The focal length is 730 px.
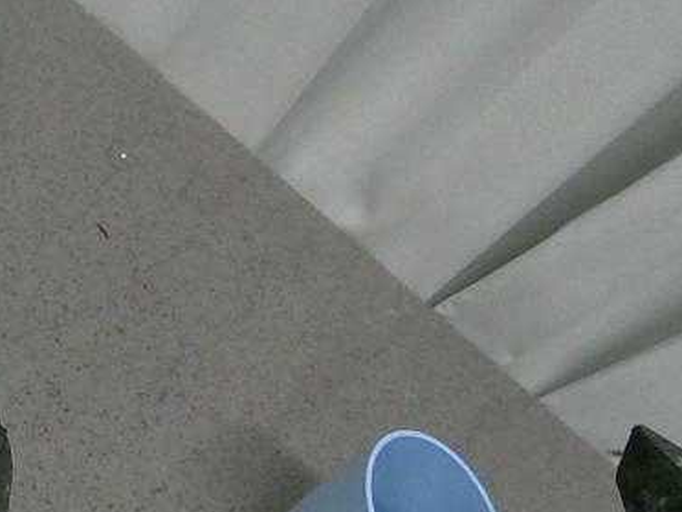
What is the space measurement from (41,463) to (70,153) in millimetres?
210

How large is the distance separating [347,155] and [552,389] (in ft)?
0.890

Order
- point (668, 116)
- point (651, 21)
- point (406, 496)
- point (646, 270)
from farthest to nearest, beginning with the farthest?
point (646, 270) > point (668, 116) > point (651, 21) > point (406, 496)

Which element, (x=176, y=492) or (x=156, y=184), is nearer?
(x=176, y=492)

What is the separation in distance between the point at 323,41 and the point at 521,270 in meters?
0.222

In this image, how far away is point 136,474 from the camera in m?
0.336

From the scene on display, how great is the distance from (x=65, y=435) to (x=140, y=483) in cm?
4.3

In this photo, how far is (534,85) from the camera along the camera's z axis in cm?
50.4

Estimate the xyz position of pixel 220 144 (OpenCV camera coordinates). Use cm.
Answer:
(-9.2, -8.4, 55.8)

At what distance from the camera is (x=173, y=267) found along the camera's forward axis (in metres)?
0.442

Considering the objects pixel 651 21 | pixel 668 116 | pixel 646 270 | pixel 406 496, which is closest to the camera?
pixel 406 496

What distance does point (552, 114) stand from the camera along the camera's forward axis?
1.673 feet

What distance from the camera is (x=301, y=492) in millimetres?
401

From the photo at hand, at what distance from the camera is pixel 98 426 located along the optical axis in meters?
0.338

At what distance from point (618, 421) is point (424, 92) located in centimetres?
32.2

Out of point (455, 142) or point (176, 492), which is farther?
point (455, 142)

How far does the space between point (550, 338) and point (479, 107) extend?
206 mm

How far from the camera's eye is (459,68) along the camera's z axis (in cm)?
52.1

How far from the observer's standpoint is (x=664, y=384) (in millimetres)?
598

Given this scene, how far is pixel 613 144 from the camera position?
52.1 cm

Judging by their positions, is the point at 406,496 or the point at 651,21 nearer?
the point at 406,496

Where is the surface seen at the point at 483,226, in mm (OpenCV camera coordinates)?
(103, -21, 563)

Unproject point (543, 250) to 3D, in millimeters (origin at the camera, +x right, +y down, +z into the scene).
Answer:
(145, -3, 555)
